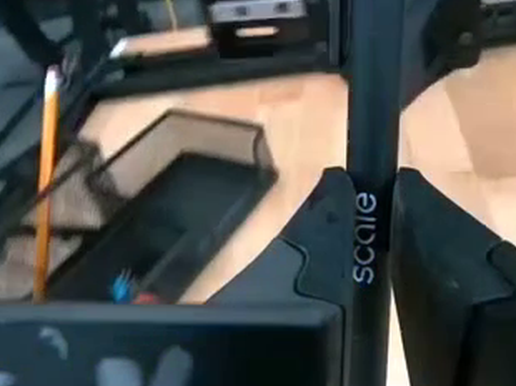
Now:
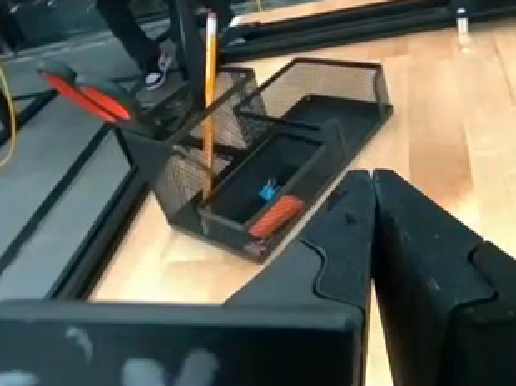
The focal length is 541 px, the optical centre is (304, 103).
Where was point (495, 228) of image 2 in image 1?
hidden
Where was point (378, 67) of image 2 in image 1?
[259, 127]
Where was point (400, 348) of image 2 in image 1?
on the gripper
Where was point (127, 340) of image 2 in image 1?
on the gripper
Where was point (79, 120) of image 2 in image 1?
out of view
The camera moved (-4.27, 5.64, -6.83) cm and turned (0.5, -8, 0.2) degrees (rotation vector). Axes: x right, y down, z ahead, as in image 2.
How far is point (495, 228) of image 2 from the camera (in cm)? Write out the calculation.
Same point in image 1: hidden, so can't triangulate
Depth ≈ 36.1 cm
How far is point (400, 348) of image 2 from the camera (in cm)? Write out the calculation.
Same point in image 1: it moves with the camera, so can't triangulate
Depth ≈ 8.0 cm
